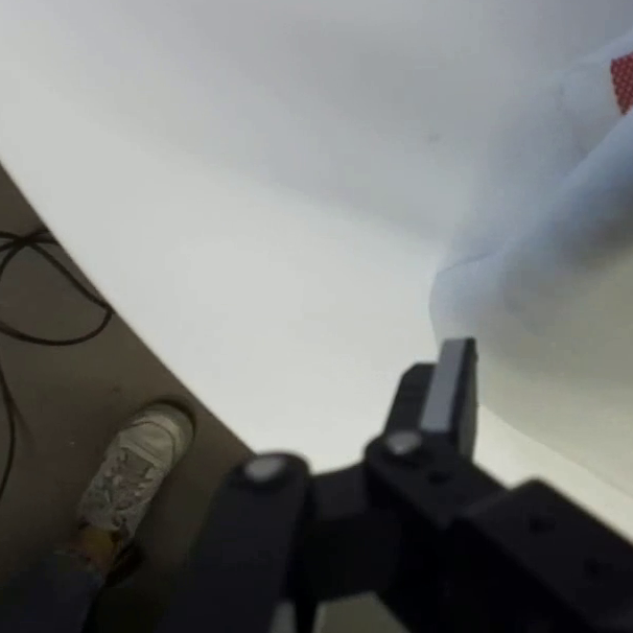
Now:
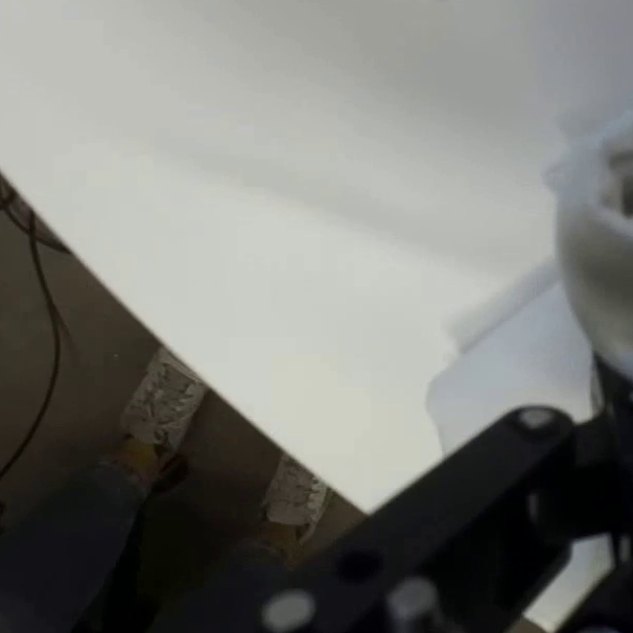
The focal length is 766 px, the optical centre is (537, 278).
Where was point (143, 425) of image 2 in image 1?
[101, 512]
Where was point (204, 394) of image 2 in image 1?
[163, 477]
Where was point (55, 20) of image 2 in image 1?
[134, 156]
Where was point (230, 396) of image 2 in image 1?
[253, 445]
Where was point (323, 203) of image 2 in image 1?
[335, 285]
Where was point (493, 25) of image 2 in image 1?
[465, 155]
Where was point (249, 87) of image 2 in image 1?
[282, 201]
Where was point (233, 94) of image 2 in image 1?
[269, 207]
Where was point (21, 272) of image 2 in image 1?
out of view
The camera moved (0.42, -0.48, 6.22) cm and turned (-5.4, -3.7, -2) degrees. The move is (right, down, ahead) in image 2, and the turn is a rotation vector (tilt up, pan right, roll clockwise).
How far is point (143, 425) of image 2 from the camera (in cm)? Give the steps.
Match in image 1: (101, 512)
Lens distortion: small
Without the rotation = (101, 512) rotated by (5.4, 3.7, 2) degrees = (167, 415)
Disparity in x = 167 - 143 = 24 px
Pixels from centre = 167 - 537 = -370 px
Depth = (focal length * move right - pixels from centre * move ahead) / disparity = (766 * 0.42 - (-370) * 6.22) / 24 = (321.72 - (-2301.4)) / 24 = 2623.12 / 24 = 109.3 cm
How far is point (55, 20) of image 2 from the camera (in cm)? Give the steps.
Match in image 1: (134, 156)
Lens distortion: small
Without the rotation = (134, 156) rotated by (5.4, 3.7, 2) degrees = (193, 73)
Disparity in x = 193 - 55 = 138 px
Pixels from centre = 193 - 537 = -344 px
Depth = (focal length * move right - pixels from centre * move ahead) / disparity = (766 * 0.42 - (-344) * 6.22) / 138 = (321.72 - (-2139.68)) / 138 = 2461.4 / 138 = 17.8 cm
